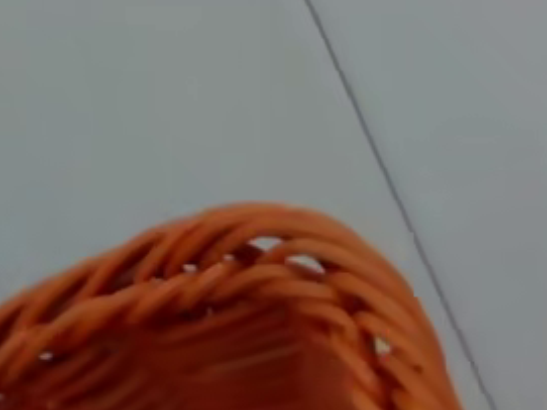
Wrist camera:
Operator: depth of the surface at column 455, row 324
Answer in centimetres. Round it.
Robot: 56 cm
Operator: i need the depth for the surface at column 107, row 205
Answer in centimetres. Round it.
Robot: 63 cm
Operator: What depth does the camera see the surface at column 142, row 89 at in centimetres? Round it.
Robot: 60 cm
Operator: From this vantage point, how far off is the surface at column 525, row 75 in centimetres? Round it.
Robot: 51 cm
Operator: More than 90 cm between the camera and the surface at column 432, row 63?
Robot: nope
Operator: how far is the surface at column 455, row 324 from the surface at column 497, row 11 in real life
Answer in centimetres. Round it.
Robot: 14 cm
